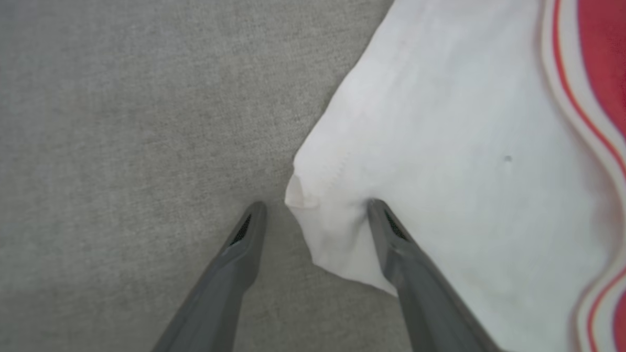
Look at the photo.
the white sleeve seen at column 457, row 144 depth (from camera)	4 in.
pixel column 355, row 24 depth from viewpoint	4 in.
pixel column 64, row 242 camera depth	4 in.
which nearer pixel column 198, row 45 vs pixel column 109, row 338	Pixel column 109, row 338.
line length the white sleeve seen at column 457, row 144 to pixel column 285, row 281	3 in.
Euclidean pixel column 64, row 242–pixel column 198, row 45	4 in.
viewer distance to pixel column 285, row 281	4 in.
distance camera to pixel column 50, row 342	4 in.
